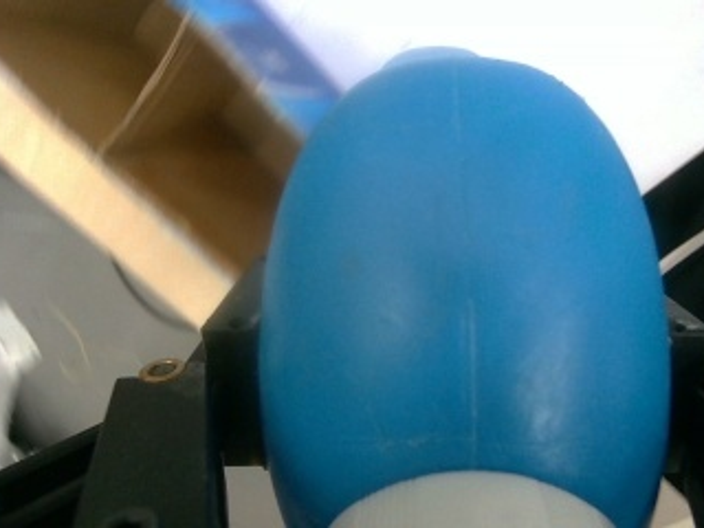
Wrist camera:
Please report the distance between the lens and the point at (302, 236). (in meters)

0.07 m

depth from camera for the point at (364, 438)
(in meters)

0.06 m

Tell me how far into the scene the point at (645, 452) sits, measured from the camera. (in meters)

0.06 m

